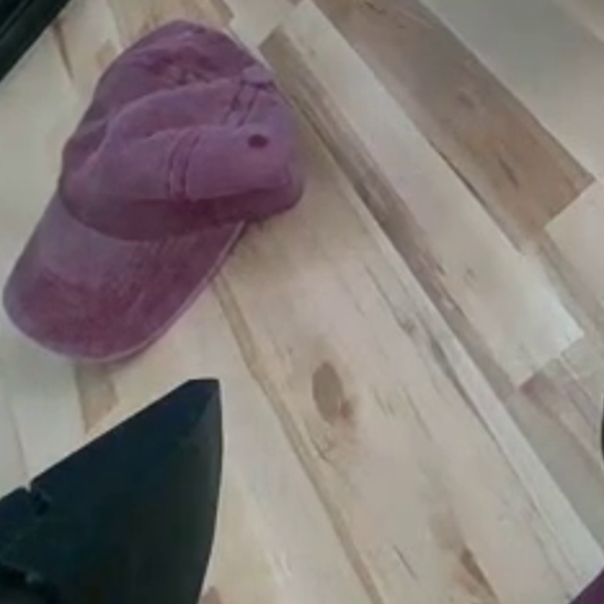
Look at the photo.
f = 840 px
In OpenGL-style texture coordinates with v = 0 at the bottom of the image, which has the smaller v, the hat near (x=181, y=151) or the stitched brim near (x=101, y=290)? The stitched brim.
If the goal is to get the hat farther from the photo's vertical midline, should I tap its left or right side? Right.
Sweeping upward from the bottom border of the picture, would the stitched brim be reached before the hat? Yes.
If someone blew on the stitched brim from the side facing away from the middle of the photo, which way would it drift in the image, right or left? Right.
